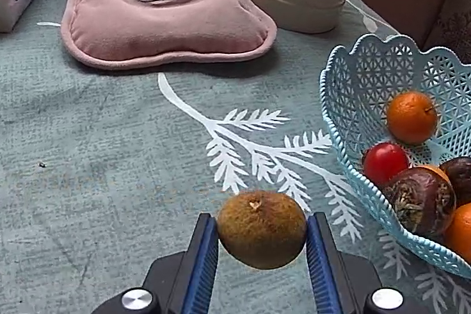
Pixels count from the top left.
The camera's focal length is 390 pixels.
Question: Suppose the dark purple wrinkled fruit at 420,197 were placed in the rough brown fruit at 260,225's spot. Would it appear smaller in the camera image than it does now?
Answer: no

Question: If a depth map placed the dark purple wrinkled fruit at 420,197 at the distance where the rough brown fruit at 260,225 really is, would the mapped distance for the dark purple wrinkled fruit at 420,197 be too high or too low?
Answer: too low

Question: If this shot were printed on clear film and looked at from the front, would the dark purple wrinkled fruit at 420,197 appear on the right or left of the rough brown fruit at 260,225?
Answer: right

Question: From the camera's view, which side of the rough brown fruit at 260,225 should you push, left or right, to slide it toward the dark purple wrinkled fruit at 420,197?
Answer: left

